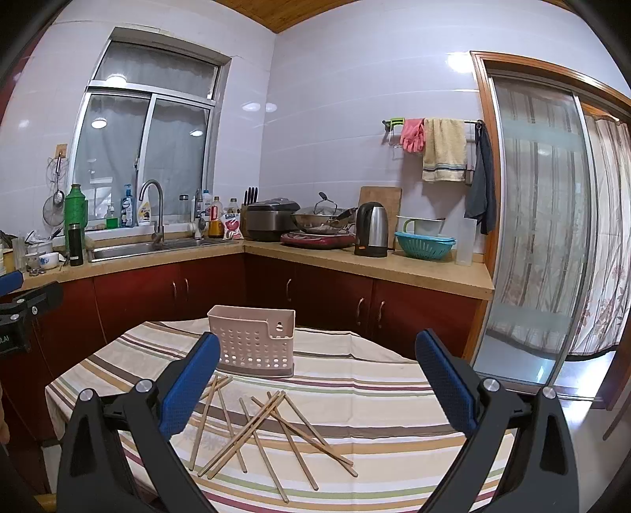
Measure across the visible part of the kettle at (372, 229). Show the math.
Real size ≈ 13.8 cm
Edges: (355, 228), (387, 230)
Apparent size = √((387 − 355)² + (230 − 228)²) = 32 px
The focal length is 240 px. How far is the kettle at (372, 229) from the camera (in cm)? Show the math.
Depth = focal length × real size / apparent size = 240 × 13.8 / 32 = 103.5 cm
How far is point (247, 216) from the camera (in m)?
1.348
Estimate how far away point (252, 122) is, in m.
1.713
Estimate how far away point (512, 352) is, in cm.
114.4
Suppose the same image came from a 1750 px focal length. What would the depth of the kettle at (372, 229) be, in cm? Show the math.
Depth = focal length × real size / apparent size = 1750 × 13.8 / 32 = 754.7 cm
